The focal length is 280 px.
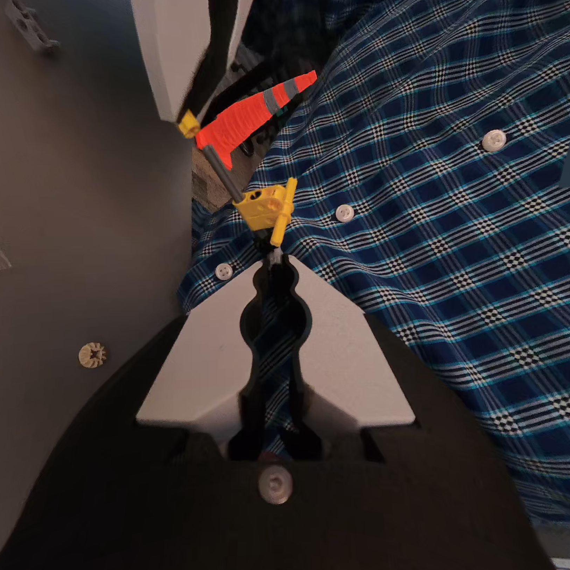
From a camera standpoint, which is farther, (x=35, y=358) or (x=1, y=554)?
(x=35, y=358)

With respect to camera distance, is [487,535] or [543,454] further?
[543,454]

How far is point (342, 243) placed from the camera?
6.43 inches

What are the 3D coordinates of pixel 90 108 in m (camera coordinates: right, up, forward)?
(-0.129, 0.117, 0.185)

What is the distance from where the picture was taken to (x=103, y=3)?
22.5 cm

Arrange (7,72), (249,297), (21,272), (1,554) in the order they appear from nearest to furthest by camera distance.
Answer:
(1,554)
(249,297)
(21,272)
(7,72)

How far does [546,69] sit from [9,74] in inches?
10.85

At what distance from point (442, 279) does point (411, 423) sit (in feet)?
0.328

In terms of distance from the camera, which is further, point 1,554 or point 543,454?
point 543,454

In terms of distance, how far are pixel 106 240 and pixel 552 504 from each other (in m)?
0.250

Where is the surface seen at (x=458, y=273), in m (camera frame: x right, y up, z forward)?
(0.084, 0.005, 0.140)

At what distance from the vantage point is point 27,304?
0.406 feet

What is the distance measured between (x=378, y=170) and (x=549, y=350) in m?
0.121

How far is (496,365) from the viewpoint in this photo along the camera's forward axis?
4.83 inches

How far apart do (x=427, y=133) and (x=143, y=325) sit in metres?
0.204

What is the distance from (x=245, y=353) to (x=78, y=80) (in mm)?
222

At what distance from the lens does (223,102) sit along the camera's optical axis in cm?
53.4

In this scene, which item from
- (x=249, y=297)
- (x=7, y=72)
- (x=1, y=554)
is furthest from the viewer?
(x=7, y=72)

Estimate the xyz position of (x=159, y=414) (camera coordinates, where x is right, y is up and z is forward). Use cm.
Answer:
(-2.9, -3.0, 6.3)

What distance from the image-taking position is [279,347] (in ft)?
0.518

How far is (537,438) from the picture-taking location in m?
0.110

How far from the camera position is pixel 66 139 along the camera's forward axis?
0.536 ft

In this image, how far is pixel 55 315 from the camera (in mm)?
132
